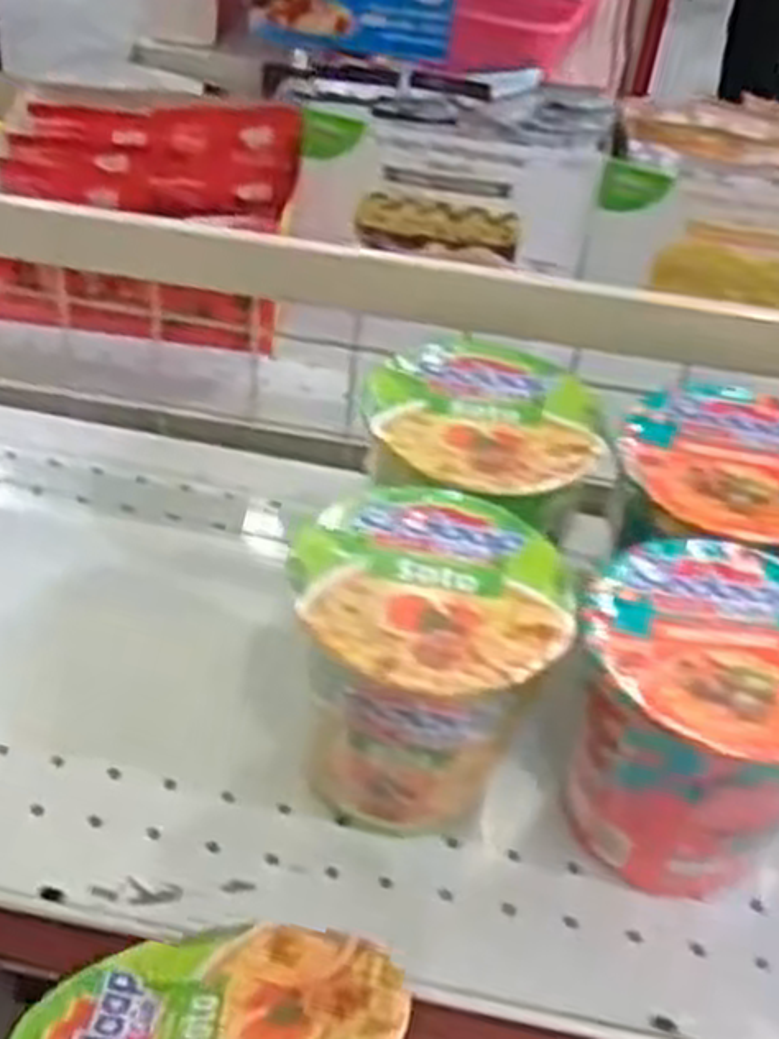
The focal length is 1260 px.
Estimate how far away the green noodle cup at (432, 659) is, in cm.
51.2
